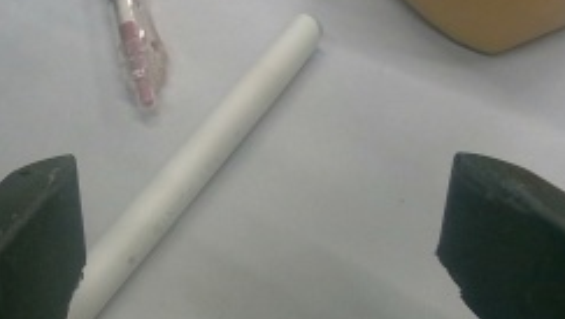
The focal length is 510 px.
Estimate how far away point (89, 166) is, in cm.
15.5
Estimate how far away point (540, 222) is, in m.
0.07
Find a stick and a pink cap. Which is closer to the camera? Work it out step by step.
Stick: at (201, 159), depth ≈ 14.5 cm
Pink cap: at (131, 24), depth ≈ 17.6 cm
Compare the depths: 14.5 < 17.6
Closer: stick
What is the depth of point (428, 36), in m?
0.17
